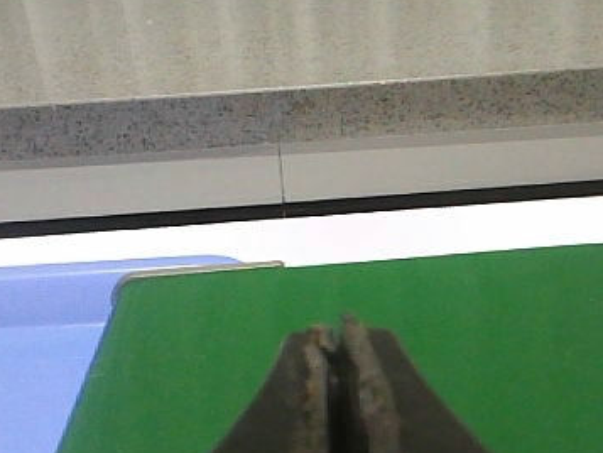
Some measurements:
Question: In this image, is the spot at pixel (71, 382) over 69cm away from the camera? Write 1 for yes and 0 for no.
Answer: 0

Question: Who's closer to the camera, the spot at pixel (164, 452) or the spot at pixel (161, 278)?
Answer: That would be the spot at pixel (164, 452).

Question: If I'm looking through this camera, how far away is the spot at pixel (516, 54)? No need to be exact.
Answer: 55cm from the camera.

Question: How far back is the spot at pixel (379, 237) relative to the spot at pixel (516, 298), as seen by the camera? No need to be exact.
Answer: Close to 19cm.

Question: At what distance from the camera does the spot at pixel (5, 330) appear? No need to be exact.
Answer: The spot at pixel (5, 330) sits about 46cm away.

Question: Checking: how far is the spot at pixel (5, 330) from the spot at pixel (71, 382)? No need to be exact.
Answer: Approximately 7cm.

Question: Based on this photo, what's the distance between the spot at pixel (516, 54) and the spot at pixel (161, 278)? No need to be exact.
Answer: Best guess: 30cm.

